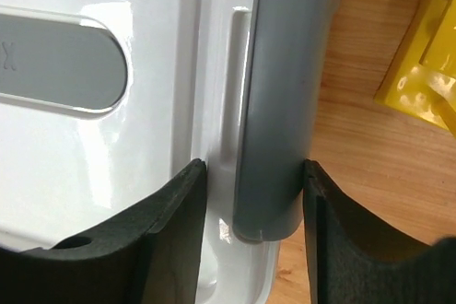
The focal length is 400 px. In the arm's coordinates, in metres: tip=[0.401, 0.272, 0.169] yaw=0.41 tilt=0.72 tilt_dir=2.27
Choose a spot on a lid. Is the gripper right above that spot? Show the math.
Lid: at (32, 146)
Going straight down, the gripper lands at: (255, 170)
Offset right in the image ≈ -0.092 m
Offset up in the image ≈ 0.006 m
Image right, in the arm's axes = (cos(yaw), sin(yaw)) = (cos(0.41), sin(0.41)) = (0.917, 0.399)
Image up, in the arm's axes = (-sin(yaw), cos(yaw)) = (-0.399, 0.917)
Move = offset right × image right + offset up × image up = -0.092 × (0.917, 0.399) + 0.006 × (-0.399, 0.917) = (-0.087, -0.031) m
New position = tip + move = (0.401, 0.272) + (-0.087, -0.031) = (0.314, 0.241) m
Distance to move = √((-0.087)² + (-0.031)²) = 0.092 m
Lined up (within 0.02 m)? 0.092 ≥ 0.02, so no
